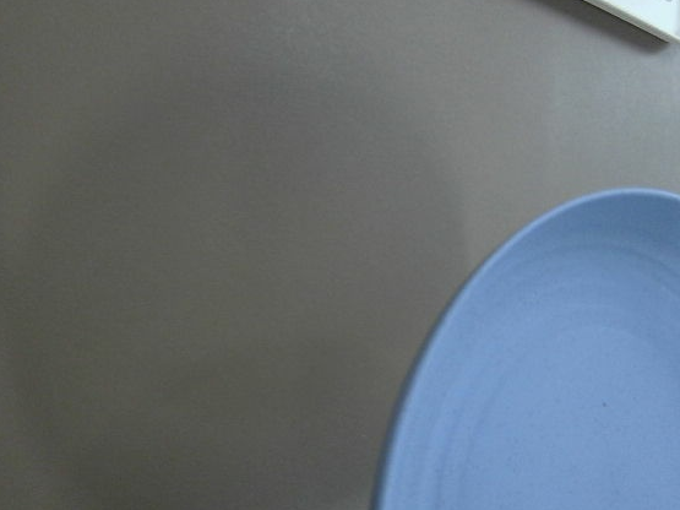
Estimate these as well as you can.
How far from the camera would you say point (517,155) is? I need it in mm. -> 352mm
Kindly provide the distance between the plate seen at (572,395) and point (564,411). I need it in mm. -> 7mm
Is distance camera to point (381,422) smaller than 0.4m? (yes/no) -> yes
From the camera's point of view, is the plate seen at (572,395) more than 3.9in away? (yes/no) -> yes
